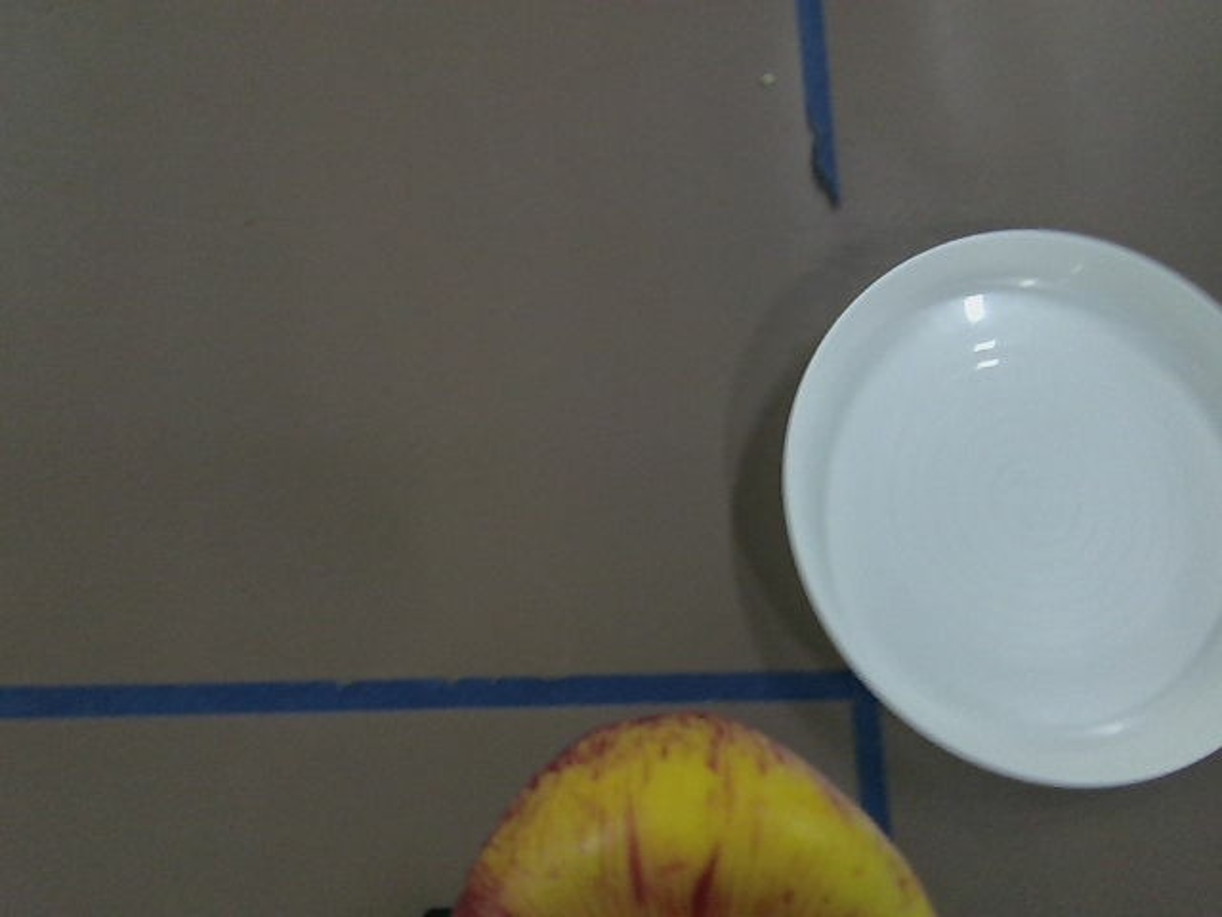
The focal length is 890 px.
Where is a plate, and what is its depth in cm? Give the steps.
Position in the image: (1003, 438)
Opposite edges: (1002, 232), (1002, 772)
Span in pixels = 772 − 232 = 540 px
Actual span ≈ 17.7 cm
Depth = focal length × actual span / span in pixels = 890 × 17.7 / 540 = 29.2 cm
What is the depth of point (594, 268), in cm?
31.0
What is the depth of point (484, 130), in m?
0.314
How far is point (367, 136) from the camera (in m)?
0.311
